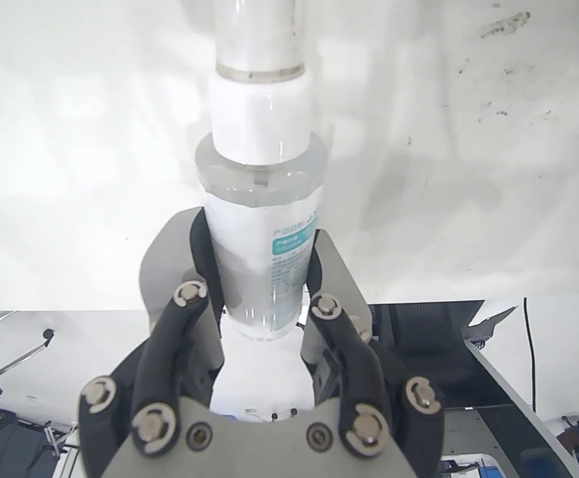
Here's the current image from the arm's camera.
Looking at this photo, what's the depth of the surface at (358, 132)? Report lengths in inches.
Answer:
~4.0 in
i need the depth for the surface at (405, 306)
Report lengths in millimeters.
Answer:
~669 mm
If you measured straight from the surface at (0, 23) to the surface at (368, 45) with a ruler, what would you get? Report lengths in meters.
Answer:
~0.109 m
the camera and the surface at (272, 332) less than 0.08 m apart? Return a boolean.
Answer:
false
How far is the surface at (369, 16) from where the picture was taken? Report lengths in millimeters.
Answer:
~75 mm
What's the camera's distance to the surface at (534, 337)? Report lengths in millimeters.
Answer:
~1689 mm
